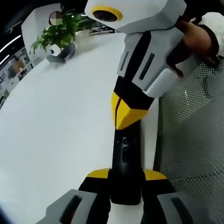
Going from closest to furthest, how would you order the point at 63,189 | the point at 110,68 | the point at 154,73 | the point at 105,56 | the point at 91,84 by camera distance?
the point at 154,73 → the point at 63,189 → the point at 91,84 → the point at 110,68 → the point at 105,56

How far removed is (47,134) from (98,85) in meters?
0.17

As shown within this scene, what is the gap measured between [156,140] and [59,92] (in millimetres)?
280

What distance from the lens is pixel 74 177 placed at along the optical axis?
119 millimetres

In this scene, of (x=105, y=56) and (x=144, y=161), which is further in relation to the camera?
(x=105, y=56)

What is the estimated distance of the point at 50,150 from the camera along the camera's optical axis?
153 millimetres

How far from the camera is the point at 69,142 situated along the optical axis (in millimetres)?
157

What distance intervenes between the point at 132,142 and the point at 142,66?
0.297 ft

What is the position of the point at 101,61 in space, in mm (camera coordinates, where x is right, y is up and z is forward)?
(-48, 195, 346)

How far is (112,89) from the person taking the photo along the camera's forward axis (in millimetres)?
222

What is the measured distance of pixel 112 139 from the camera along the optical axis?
0.491 feet

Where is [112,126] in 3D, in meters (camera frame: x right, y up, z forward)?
(0.001, -0.024, 0.164)

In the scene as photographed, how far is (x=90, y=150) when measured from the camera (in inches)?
5.67

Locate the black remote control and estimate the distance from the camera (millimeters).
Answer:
(125, 171), 99 millimeters

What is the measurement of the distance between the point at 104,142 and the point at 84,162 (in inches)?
1.78

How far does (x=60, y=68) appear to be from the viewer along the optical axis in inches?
15.58

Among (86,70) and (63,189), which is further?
(86,70)

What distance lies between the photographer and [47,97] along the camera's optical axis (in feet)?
0.85
